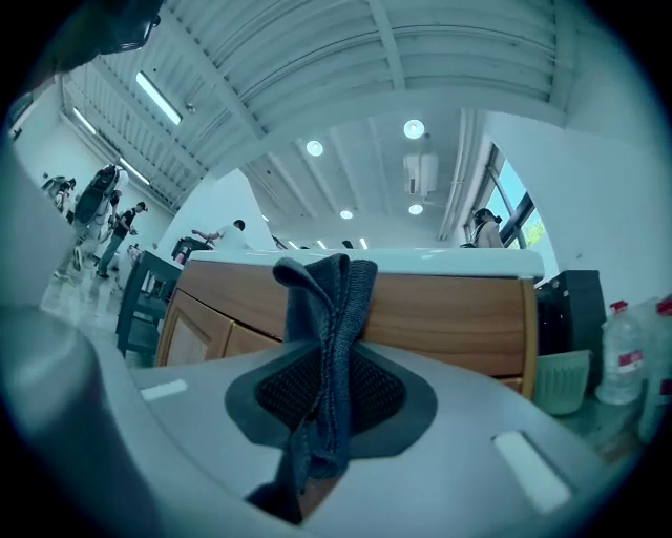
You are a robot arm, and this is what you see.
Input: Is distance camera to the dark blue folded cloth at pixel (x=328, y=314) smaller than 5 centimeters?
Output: no
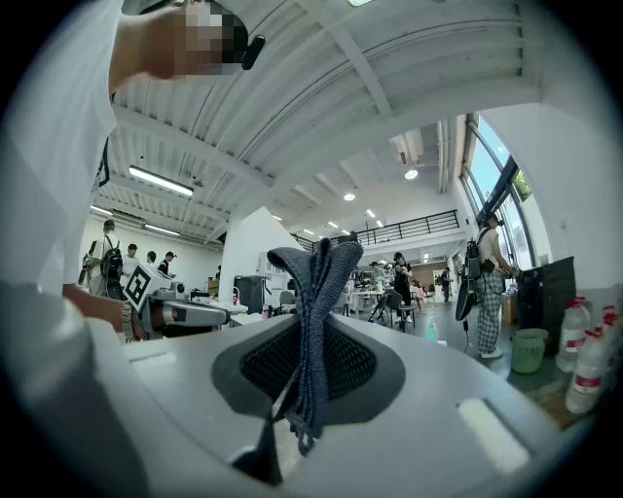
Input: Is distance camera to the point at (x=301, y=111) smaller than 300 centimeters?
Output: yes
